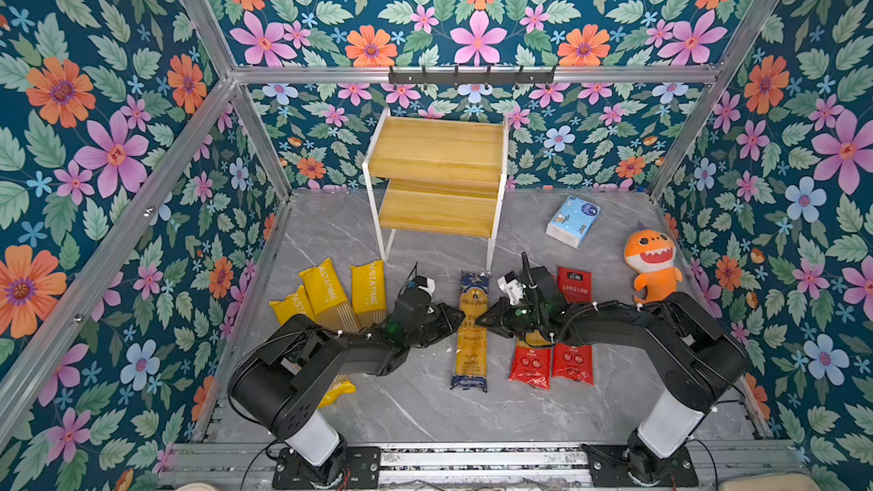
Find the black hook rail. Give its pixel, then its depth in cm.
(423, 77), 93.4 cm
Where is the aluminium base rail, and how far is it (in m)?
(408, 468), 0.769 m
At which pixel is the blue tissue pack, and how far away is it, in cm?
(575, 219), 108.8 cm
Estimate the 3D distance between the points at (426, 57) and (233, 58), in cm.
46.6
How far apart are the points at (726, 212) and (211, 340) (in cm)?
128.9
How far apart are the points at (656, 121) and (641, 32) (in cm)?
27.5
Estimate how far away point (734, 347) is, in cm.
49.6
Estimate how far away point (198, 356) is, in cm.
86.6
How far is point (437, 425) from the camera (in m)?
0.813
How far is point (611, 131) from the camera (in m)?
1.102
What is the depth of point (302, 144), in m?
1.136
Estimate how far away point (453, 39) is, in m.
0.897
